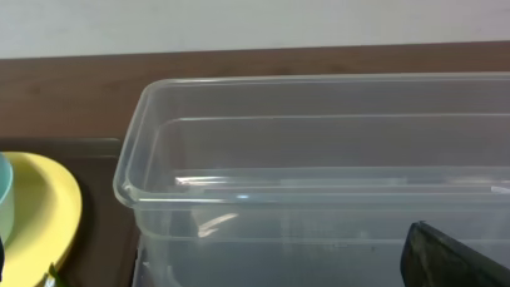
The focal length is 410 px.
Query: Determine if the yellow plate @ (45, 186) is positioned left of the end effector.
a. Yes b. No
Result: a
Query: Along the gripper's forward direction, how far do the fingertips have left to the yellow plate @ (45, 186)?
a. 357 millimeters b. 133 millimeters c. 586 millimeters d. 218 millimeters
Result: d
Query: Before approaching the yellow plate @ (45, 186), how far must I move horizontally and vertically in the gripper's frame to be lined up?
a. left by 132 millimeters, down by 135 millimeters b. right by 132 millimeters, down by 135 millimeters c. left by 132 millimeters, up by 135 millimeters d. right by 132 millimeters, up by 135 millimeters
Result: a
